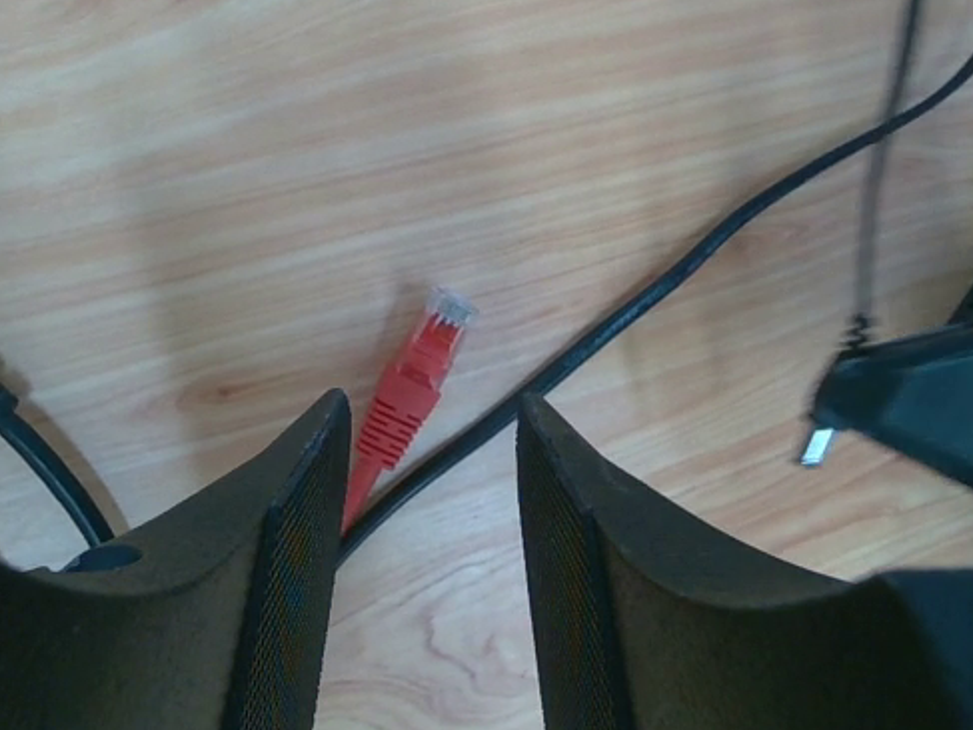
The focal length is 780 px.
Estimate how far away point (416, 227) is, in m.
0.193
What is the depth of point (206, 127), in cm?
17.9
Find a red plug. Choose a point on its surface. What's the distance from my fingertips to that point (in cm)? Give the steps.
Where the fingertips would meet: pixel (431, 423), depth ≈ 14.9 cm
Red plug: pixel (408, 391), depth ≈ 18.0 cm
Forward = object depth − fingertip depth = 18.0 − 14.9 = 3.1 cm
Right of the fingertips ≈ -0.5 cm
Down from the fingertips ≈ -0.3 cm
Straight-line distance = √(forward² + right² + down²) = √(3.1² + (-0.5)² + (-0.3)²) = 3.2 cm
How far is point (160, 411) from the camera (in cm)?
17.6
